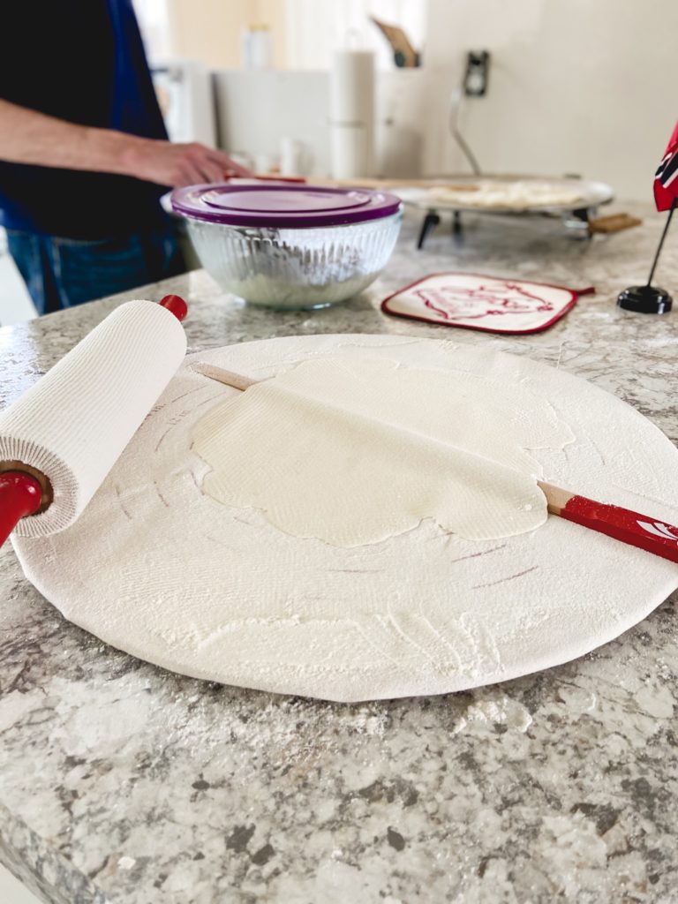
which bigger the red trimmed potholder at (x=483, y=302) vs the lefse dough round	The lefse dough round
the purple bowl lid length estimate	24.6cm
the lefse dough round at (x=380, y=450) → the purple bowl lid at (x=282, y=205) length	38.9cm
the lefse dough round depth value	69.3cm
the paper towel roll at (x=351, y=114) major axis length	27.0cm
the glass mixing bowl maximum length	22.1cm
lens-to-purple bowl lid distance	96.0cm
